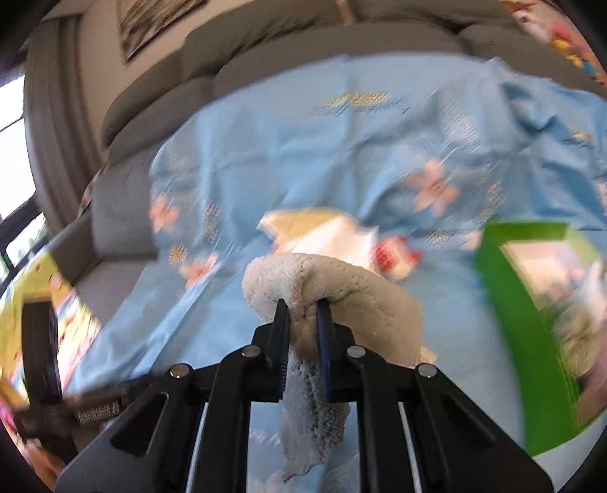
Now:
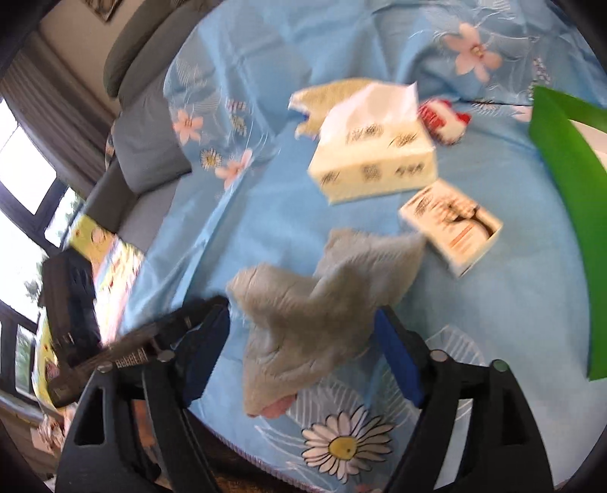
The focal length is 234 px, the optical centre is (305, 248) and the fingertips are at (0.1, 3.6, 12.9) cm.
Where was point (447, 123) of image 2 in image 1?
[398, 264]
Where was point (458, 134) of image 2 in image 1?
[407, 273]
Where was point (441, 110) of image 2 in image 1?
[395, 251]
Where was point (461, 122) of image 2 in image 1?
[412, 262]
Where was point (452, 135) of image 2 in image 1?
[401, 275]
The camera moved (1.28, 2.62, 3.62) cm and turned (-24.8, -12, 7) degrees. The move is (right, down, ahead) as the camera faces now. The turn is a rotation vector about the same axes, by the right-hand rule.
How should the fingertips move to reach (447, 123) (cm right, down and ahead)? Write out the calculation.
Match in image 1: (398, 264)
Lens distortion: too large to triangulate
Depth ≈ 19.8 cm
Right of the camera ≈ 15.9 cm
Down from the camera ≈ -14.0 cm
Offset = (right, down, depth) - fingertips = (15.9, -14.0, 19.8) - (0.1, 3.6, 12.9) = (15.8, -17.6, 6.9) cm
Between the fingers? no
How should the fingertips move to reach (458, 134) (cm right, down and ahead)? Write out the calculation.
Match in image 1: (407, 273)
Lens distortion: too large to triangulate
Depth ≈ 19.8 cm
Right of the camera ≈ 17.3 cm
Down from the camera ≈ -12.9 cm
Offset = (right, down, depth) - fingertips = (17.3, -12.9, 19.8) - (0.1, 3.6, 12.9) = (17.2, -16.5, 6.9) cm
Between the fingers? no
